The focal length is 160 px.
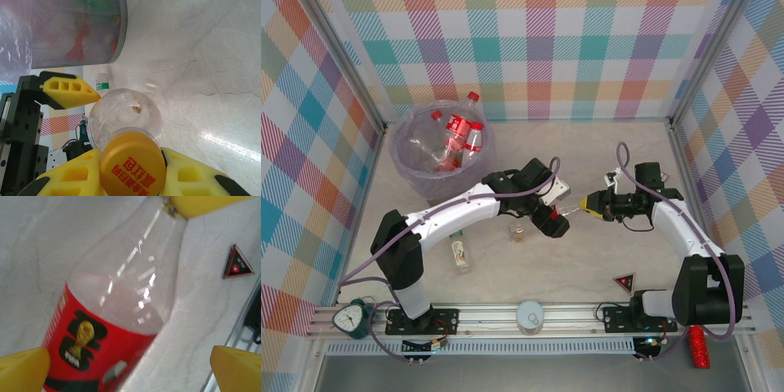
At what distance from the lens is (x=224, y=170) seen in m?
0.208

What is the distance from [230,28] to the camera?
0.184m

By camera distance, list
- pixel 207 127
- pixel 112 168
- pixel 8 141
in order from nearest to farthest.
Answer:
pixel 112 168 → pixel 8 141 → pixel 207 127

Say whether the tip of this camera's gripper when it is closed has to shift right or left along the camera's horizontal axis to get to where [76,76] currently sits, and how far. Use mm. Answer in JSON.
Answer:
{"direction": "left", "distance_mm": 63}

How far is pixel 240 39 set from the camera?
0.582ft

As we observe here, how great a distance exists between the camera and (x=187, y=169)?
0.070m

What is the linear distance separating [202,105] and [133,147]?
0.622ft

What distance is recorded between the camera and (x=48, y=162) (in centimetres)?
46.1

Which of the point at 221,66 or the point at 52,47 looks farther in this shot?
the point at 52,47

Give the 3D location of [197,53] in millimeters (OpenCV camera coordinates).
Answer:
(97, -64, 226)

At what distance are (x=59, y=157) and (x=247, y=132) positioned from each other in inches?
19.03

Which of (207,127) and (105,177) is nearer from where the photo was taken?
(105,177)

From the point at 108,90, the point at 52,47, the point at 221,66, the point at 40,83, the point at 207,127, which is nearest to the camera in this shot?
the point at 40,83

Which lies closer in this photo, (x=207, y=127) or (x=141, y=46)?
(x=207, y=127)

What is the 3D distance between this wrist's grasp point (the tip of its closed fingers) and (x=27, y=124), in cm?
14.1

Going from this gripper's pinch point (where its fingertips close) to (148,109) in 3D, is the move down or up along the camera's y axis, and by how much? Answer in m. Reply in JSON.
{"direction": "up", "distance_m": 0.025}

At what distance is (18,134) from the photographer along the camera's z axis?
6.28 inches

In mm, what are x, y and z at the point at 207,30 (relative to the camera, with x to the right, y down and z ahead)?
(103, -90, 210)

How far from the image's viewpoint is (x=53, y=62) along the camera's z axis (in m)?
0.371

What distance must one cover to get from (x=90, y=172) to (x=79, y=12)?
33.2cm

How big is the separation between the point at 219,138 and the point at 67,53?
0.335 m

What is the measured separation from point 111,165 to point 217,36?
205 mm

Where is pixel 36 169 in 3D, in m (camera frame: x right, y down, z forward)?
(-0.103, 0.080, 0.179)

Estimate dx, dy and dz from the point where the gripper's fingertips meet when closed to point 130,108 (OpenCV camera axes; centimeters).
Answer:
(0.0, -2.6, 5.4)

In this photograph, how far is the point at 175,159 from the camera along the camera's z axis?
0.250ft

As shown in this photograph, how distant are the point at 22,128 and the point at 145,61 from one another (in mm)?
245

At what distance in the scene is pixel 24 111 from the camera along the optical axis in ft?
0.563
